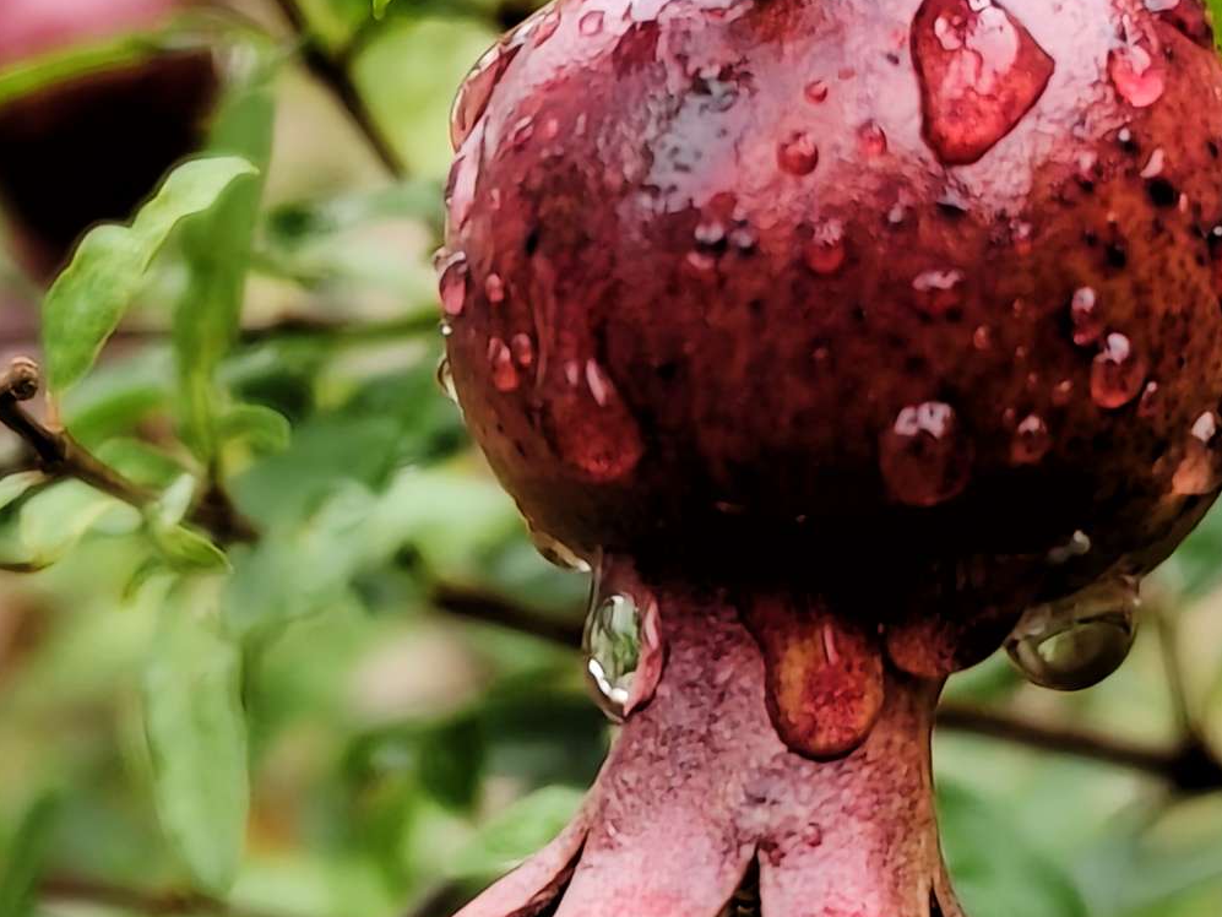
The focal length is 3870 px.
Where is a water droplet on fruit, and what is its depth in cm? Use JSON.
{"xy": [971, 65], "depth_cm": 20.0}
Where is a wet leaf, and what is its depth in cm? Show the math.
Pixel: (123, 266)
Endpoints: (48, 383), (213, 159)
Size in the image = √((213 - 48)² + (383 - 159)²) = 278 px
Real size ≈ 1.8 cm
Depth = focal length × real size / size in the image = 3870 × 1.8 / 278 = 25.1 cm
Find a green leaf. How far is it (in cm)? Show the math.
Pixel: (218, 261)
Endpoints: (194, 451), (251, 86)
Size in the image = √((251 - 194)² + (451 - 86)²) = 369 px
Real size ≈ 2.7 cm
Depth = focal length × real size / size in the image = 3870 × 2.7 / 369 = 28.3 cm
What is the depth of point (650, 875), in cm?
20.1
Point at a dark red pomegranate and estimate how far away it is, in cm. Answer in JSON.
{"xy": [842, 424], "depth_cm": 19.8}
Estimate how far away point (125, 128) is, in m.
0.39
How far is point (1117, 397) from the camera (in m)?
0.20
